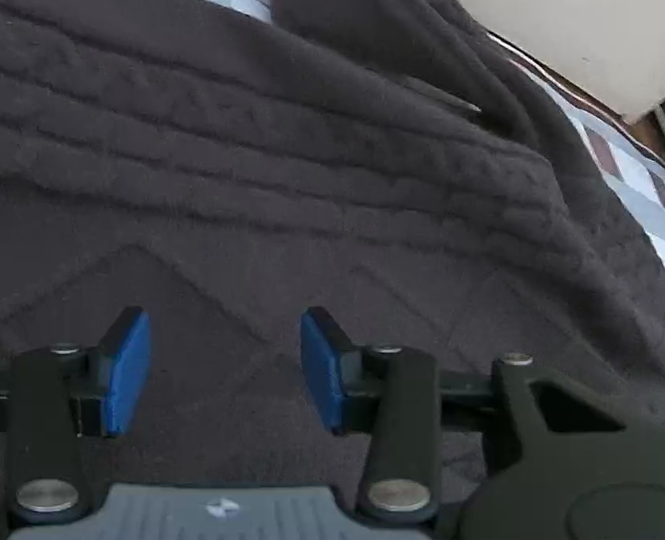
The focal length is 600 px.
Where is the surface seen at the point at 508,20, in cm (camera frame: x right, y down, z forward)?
(18.5, -24.2, 54.7)

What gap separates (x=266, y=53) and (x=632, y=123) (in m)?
0.672

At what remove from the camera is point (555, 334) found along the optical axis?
12.95 inches

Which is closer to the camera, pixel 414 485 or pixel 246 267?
pixel 414 485

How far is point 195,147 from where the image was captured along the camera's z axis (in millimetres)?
217

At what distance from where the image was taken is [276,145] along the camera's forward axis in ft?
0.801

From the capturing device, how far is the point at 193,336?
190 mm

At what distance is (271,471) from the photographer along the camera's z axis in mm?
191

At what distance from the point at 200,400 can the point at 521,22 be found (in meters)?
0.526

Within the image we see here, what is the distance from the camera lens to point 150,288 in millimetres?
186

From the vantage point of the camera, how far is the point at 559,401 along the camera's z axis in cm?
9.3

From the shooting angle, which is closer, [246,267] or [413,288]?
[246,267]

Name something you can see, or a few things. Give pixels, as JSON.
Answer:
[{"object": "dark brown cable-knit sweater", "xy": [68, 137]}]

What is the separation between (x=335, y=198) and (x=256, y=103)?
5.3 cm

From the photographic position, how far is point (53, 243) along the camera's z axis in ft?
0.557

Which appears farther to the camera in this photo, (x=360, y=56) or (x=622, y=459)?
(x=360, y=56)

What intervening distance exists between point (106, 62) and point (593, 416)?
19.9 cm

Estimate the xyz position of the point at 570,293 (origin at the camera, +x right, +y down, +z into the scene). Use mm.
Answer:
(144, 16, 341)
